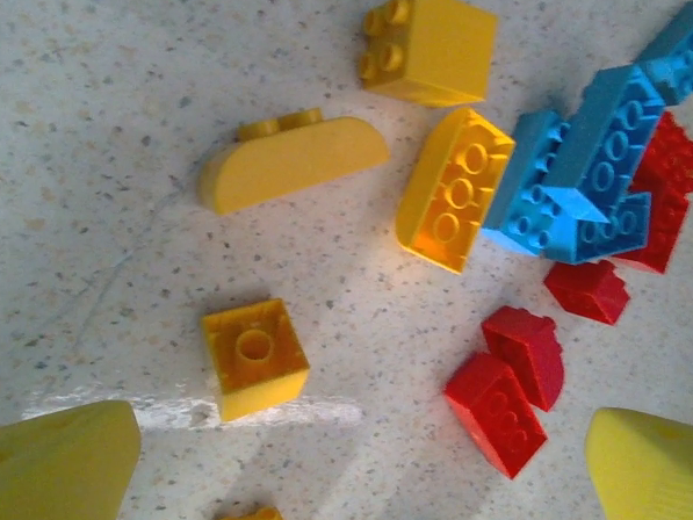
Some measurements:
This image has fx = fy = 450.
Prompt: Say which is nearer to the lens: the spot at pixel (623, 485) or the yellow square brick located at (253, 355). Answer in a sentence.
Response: In the comparison between the spot at pixel (623, 485) and the yellow square brick located at (253, 355), the closer to the camera is the spot at pixel (623, 485).

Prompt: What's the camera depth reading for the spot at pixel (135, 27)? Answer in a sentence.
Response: The camera depth at the spot at pixel (135, 27) is 145 mm.

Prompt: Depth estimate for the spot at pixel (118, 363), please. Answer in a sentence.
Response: The spot at pixel (118, 363) sits 162 mm from the camera.

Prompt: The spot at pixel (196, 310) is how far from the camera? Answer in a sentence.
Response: The depth of the spot at pixel (196, 310) is 171 mm.

